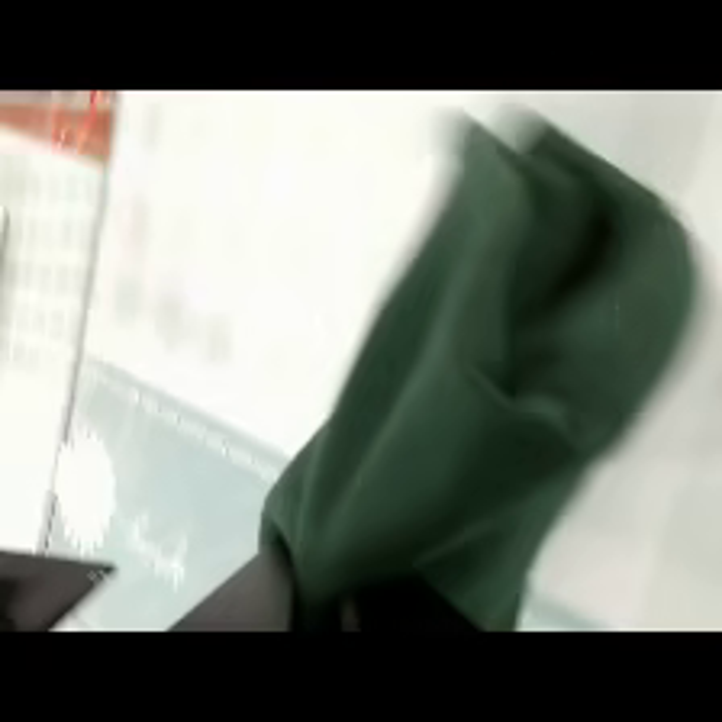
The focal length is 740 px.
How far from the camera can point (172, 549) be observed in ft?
2.129

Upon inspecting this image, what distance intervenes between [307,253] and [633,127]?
231 millimetres

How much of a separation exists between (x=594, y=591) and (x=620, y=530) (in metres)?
0.034

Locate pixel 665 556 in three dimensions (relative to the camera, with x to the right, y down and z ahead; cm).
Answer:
(16.1, 7.1, 34.0)

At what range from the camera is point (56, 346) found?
828 millimetres

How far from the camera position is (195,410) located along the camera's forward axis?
2.044 ft

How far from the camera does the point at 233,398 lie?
583 mm

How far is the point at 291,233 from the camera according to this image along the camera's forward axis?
1.725 ft

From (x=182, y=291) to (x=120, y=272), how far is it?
11.6 centimetres

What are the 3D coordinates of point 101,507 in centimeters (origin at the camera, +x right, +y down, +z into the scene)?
(-21.4, 10.8, 74.7)

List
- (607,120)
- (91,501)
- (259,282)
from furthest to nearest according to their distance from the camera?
(91,501)
(259,282)
(607,120)

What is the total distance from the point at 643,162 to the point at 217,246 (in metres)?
0.346

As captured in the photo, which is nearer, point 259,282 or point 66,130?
point 259,282

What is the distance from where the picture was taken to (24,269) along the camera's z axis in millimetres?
898

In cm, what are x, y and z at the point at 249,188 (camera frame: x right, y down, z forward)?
(-4.9, -16.2, 56.3)

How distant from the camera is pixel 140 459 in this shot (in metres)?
0.691

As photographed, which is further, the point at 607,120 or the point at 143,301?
the point at 143,301

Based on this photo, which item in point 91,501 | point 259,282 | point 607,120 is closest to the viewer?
point 607,120

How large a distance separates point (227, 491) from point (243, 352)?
11.2 cm

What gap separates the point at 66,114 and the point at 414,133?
522 mm

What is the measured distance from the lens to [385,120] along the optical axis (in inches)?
17.82

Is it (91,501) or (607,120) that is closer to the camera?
(607,120)

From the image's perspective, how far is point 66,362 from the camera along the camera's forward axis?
808 mm
